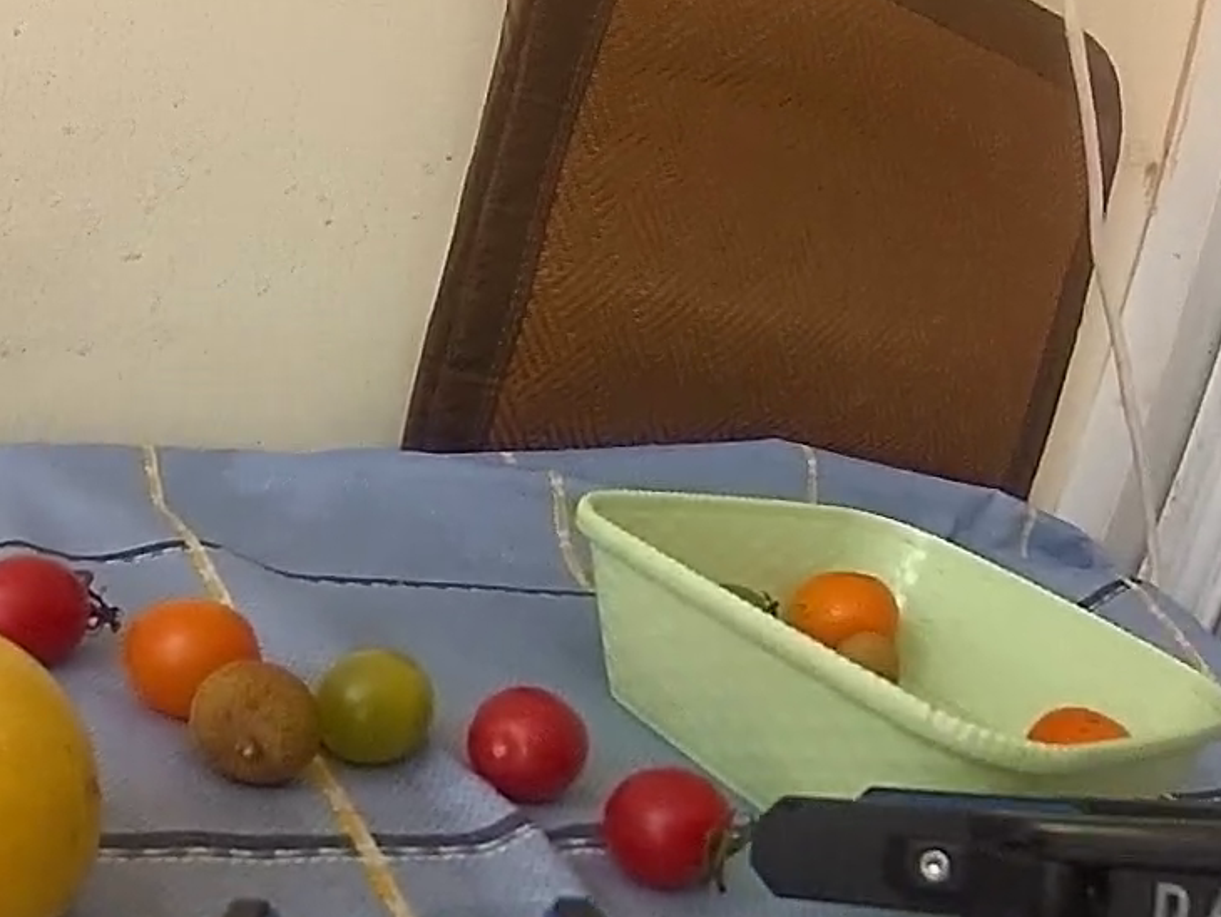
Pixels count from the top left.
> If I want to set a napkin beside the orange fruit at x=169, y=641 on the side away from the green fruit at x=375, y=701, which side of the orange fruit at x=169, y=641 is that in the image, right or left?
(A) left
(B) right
A
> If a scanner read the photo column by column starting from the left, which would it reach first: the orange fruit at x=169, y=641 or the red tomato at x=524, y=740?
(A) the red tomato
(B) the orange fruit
B
